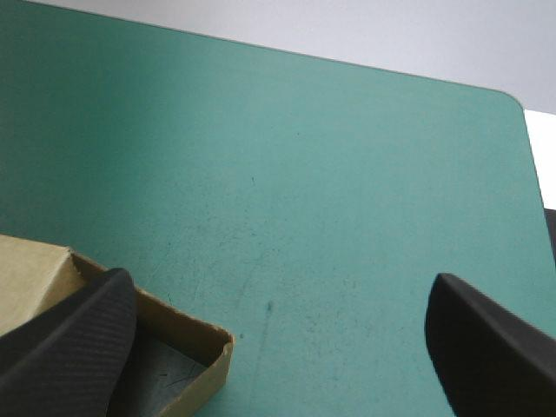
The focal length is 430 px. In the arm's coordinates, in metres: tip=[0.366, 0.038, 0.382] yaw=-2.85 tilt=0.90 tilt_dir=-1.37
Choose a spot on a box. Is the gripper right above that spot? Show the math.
Box: at (187, 334)
Going straight down, the gripper lands at: (234, 396)
Gap right in the picture ~ -0.042 m
Gap up in the picture ~ 0.039 m
Picture right, in the arm's axes = (cos(yaw), sin(yaw)) = (cos(-2.85), sin(-2.85)) = (-0.958, -0.287)
Picture up, in the arm's axes = (-sin(yaw), cos(yaw)) = (0.287, -0.958)
Move = gap right * picture right + gap up * picture up = -0.042 * (-0.958, -0.287) + 0.039 * (0.287, -0.958) = (0.051, -0.025) m
Target = tip + move = (0.366, 0.038) + (0.051, -0.025) = (0.417, 0.013) m
Length of the move = sqrt(0.051**2 + (-0.025)**2) = 0.057 m
Lined up (within 0.02 m)? 0.057 >= 0.02, so no
